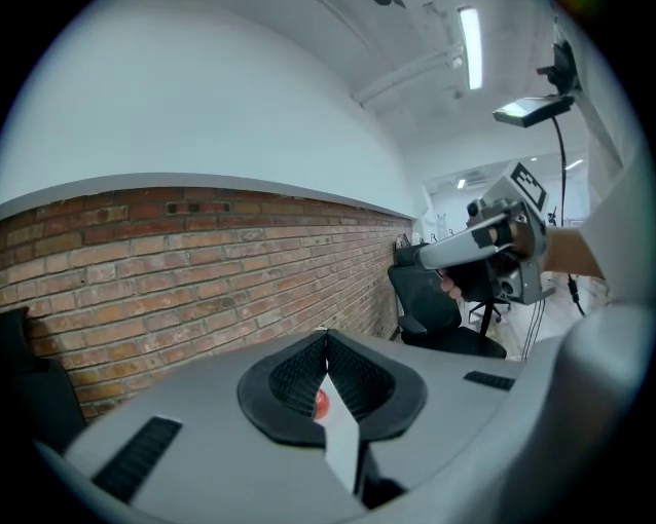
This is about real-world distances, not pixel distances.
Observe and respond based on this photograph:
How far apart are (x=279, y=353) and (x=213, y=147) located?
0.578 meters

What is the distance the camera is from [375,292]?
1288 mm

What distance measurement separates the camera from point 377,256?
1375 millimetres

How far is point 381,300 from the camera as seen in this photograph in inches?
53.62

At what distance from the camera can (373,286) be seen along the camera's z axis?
1.266m

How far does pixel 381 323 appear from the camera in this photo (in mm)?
1344

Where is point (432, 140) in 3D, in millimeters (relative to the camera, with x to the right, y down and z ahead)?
(1929, -2226, 2060)

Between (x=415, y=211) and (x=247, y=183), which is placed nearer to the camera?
(x=247, y=183)

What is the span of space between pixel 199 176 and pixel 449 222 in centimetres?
713.7

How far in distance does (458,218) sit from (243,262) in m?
7.030

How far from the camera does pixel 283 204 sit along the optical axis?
2.248ft

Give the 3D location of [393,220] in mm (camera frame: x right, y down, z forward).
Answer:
(826, -524, 1830)

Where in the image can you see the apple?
(320, 403)

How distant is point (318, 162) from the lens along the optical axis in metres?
0.686

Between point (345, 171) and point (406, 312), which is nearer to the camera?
point (345, 171)

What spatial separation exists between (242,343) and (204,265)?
0.314 meters

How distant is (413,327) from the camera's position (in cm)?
64.0

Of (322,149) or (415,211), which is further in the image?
(415,211)
